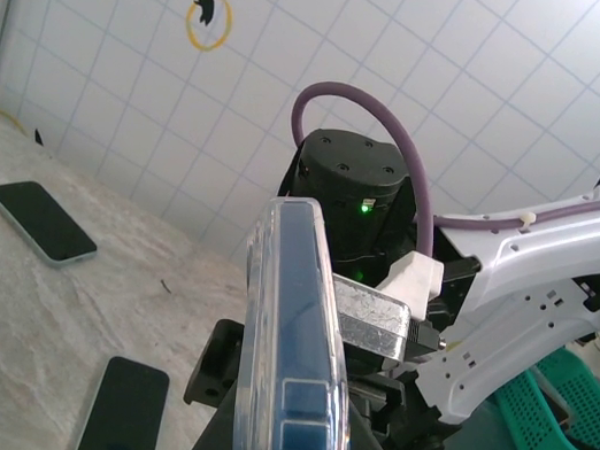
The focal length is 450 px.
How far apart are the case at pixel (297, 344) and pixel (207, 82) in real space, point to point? The case at pixel (297, 344) and pixel (207, 82) are 27.4 in apart.
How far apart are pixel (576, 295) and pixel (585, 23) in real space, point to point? Pixel (576, 295) and pixel (585, 23) are 16.3 in apart.
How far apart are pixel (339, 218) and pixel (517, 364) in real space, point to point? Pixel (339, 218) and pixel (517, 364) are 13.1 in apart.
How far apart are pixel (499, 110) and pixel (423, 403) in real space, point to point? Pixel (499, 110) and pixel (423, 403) are 17.5 in apart.
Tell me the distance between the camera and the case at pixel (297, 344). Measured from the camera, the case at pixel (297, 344) is 2.8 in away.
